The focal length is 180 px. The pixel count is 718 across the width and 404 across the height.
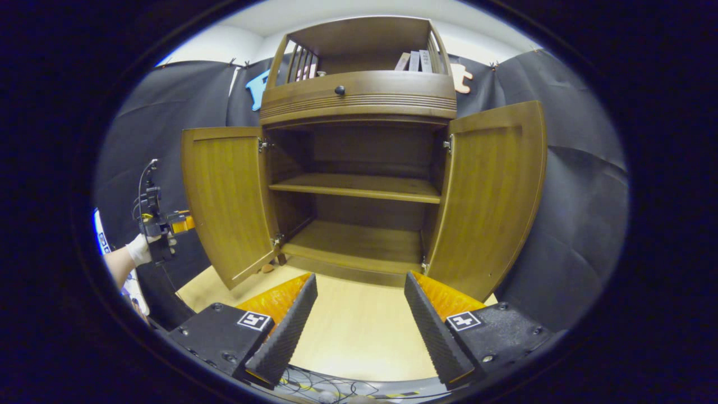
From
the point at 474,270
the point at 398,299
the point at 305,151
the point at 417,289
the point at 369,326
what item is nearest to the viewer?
the point at 417,289

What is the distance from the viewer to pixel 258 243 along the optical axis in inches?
21.04

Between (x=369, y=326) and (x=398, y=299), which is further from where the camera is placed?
(x=398, y=299)

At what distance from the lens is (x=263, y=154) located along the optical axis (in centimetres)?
49.6

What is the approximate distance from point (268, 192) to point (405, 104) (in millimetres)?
519

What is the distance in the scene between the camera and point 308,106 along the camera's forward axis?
0.399m

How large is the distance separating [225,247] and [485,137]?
669mm

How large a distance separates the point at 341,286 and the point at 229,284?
0.396 meters

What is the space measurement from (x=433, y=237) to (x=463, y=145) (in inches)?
12.15

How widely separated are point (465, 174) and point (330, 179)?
1.508ft

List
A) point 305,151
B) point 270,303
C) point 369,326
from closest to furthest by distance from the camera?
point 270,303, point 369,326, point 305,151

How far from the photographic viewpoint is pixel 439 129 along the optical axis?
0.472m

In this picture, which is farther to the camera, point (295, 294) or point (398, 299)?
point (398, 299)

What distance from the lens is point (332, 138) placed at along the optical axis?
75.8 centimetres

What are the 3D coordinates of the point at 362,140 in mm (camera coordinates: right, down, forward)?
(9, -327, 737)

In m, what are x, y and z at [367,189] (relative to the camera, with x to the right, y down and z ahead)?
(0.018, -0.054, 0.496)

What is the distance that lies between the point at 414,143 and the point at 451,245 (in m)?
0.521

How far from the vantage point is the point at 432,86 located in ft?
1.053

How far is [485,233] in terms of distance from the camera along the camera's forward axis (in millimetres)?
227

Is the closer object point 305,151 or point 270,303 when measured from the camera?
point 270,303

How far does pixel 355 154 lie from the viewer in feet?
2.511

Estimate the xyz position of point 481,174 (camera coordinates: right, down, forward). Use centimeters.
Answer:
(20.0, -6.0, 24.6)

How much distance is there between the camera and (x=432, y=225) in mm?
533
